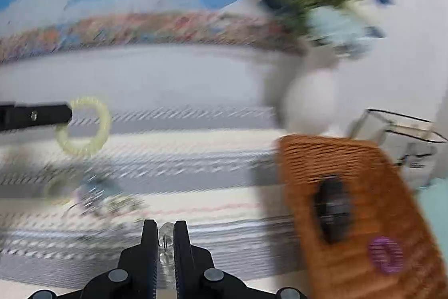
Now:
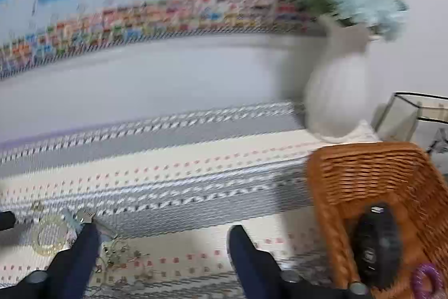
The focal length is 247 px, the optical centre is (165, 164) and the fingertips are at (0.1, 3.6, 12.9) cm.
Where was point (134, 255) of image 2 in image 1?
[133, 207]
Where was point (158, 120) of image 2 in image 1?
[159, 111]
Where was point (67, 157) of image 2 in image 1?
[79, 131]
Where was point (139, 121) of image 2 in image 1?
[143, 110]
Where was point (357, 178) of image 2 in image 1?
[321, 164]
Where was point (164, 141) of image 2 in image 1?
[163, 127]
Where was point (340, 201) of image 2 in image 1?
[305, 181]
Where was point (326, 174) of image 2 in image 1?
[292, 157]
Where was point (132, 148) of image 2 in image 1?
[135, 130]
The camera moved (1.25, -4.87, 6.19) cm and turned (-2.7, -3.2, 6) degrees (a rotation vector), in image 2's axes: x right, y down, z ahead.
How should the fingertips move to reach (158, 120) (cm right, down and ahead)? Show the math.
In image 1: (159, 111)
Lens distortion: too large to triangulate
Depth: about 35.1 cm
Right of the camera = (x - centre x) * depth / focal length = (158 - 165) * 35.1 / 247 = -1.0 cm
Down from the camera = (y - centre y) * depth / focal length = (120 - 164) * 35.1 / 247 = -6.3 cm
From the fingertips = (right, down, depth) - fingertips = (-1.0, -6.3, 35.1) - (0.1, 3.6, 12.9) = (-1.1, -9.9, 22.2) cm
Between the fingers? no
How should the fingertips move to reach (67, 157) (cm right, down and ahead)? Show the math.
In image 1: (79, 131)
Lens distortion: small
With the camera's turn undone = (79, 131) rotated by (2.7, 3.2, -6) degrees = (90, 128)
Shift in y = 128 - 157 = -29 px
Pixels from centre = 128 - 164 = -36 px
Depth = (focal length * move down - pixels from centre * move ahead) / shift = (247 * (-4.87) - (-36) * 6.19) / (-29) = (-1202.89 - (-222.84)) / (-29) = -980.05 / (-29) = 33.8 cm
Right of the camera: about -14.1 cm
Down from the camera: about -1.0 cm
From the fingertips = (right, down, depth) - fingertips = (-14.1, -1.0, 33.8) - (0.1, 3.6, 12.9) = (-14.2, -4.6, 20.9) cm
Between the fingers? no
